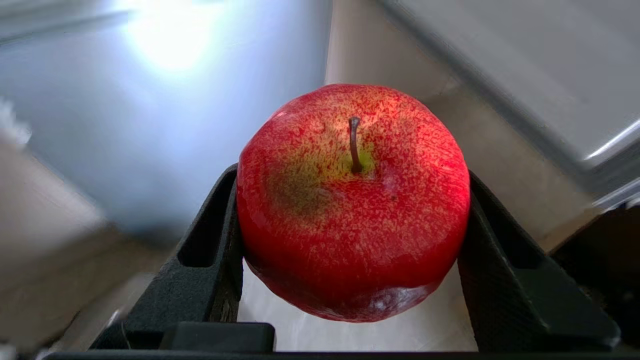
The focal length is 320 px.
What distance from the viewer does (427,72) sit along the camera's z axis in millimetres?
1131

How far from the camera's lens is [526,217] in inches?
46.68

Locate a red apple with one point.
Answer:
[352,199]

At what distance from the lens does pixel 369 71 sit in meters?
0.987
